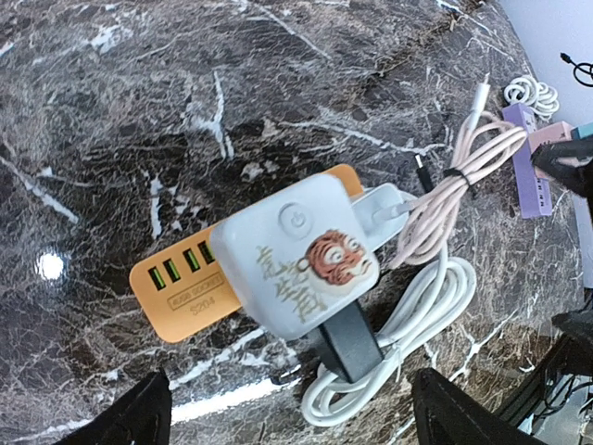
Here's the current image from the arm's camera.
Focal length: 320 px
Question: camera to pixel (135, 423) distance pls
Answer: Somewhere near 2.6 inches.

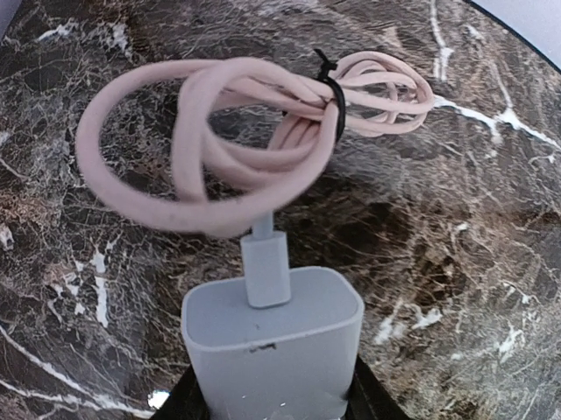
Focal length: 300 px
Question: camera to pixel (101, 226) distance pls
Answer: Somewhere near 5.1 inches.

